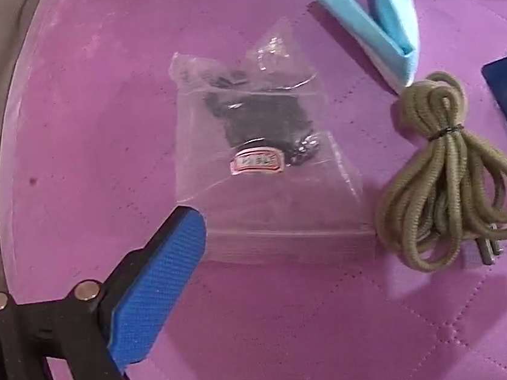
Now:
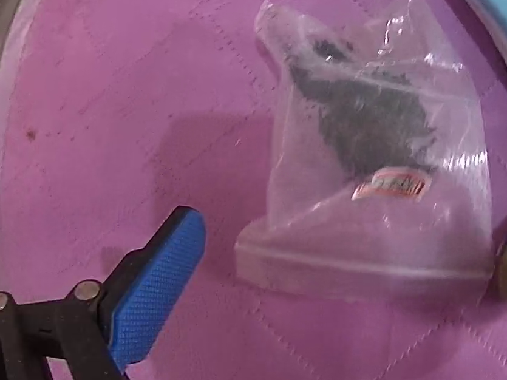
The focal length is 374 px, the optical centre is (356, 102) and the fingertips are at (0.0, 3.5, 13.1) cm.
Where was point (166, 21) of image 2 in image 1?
[116, 81]
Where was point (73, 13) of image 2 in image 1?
[51, 87]
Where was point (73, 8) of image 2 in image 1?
[51, 83]
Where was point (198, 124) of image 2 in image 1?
[146, 151]
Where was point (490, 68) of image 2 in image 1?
[358, 66]
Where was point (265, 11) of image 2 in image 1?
[174, 61]
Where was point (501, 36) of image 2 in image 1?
[358, 39]
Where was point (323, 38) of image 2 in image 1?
[216, 71]
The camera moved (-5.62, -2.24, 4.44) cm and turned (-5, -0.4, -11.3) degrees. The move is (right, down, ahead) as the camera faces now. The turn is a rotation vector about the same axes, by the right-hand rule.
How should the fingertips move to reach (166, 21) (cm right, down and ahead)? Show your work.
Same point in image 1: (116, 81)
Lens distortion: too large to triangulate
Depth by eye ≈ 16.7 cm
Right of the camera ≈ -9.5 cm
Down from the camera ≈ -4.1 cm
Offset = (right, down, depth) - fingertips = (-9.5, -4.1, 16.7) - (0.0, 3.5, 13.1) = (-9.5, -7.6, 3.6) cm
Between the fingers? no
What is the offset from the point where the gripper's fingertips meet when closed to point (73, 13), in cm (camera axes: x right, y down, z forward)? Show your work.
Same point in image 1: (51, 87)
Lens distortion: too large to triangulate
Depth by eye ≈ 16.4 cm
Right of the camera ≈ -16.1 cm
Down from the camera ≈ -5.1 cm
Offset = (right, down, depth) - fingertips = (-16.1, -5.1, 16.4) - (0.0, 3.5, 13.1) = (-16.1, -8.6, 3.3) cm
Between the fingers? no
